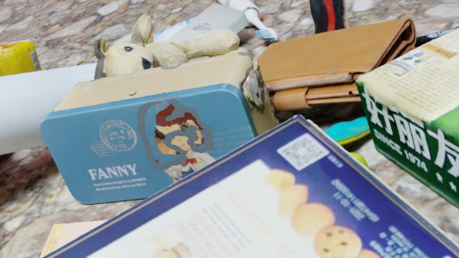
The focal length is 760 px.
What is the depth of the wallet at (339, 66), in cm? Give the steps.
Edge pixels: (261, 73), (415, 45)
True size: about 12.5 cm
Size in pixels = sqrt((415 - 261)^2 + (73 - 45)^2) = 157 px
Depth = focal length * true size / size in pixels = 760 * 12.5 / 157 = 60.5 cm
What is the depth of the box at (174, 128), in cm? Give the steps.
Edge pixels: (53, 161), (265, 86)
True size: about 17.2 cm
Size in pixels = sqrt((265 - 53)^2 + (161 - 86)^2) = 225 px
Depth = focal length * true size / size in pixels = 760 * 17.2 / 225 = 58.1 cm
